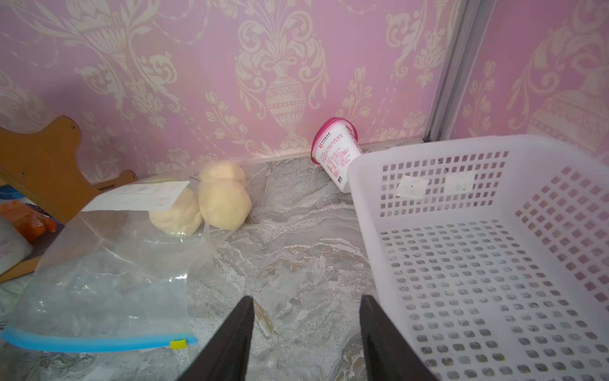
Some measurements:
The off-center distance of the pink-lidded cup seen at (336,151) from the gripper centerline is 0.05 metres right.
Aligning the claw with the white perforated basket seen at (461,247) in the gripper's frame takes 0.20 metres right and 0.10 metres down.
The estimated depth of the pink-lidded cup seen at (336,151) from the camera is 0.36 metres.
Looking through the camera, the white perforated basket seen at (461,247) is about 0.28 metres away.
